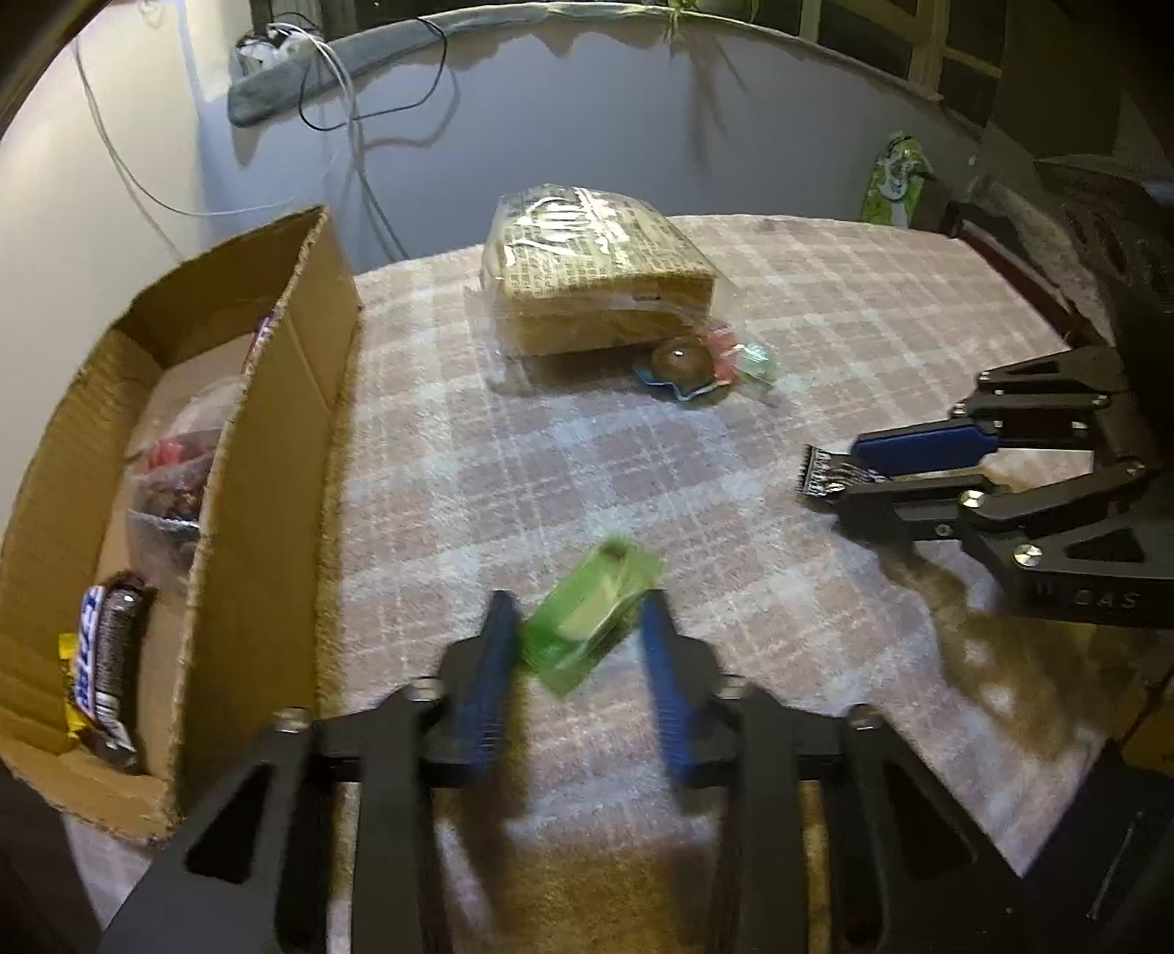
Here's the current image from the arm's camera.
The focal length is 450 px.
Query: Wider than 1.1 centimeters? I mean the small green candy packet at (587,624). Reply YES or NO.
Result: YES
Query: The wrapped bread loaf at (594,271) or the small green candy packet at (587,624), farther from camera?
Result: wrapped bread loaf
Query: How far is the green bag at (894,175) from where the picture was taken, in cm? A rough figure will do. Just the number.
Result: 56
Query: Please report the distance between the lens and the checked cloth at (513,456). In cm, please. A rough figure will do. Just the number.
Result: 16
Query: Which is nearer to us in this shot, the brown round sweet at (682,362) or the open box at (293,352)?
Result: open box
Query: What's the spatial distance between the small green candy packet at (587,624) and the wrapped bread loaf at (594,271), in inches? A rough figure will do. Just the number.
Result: 5
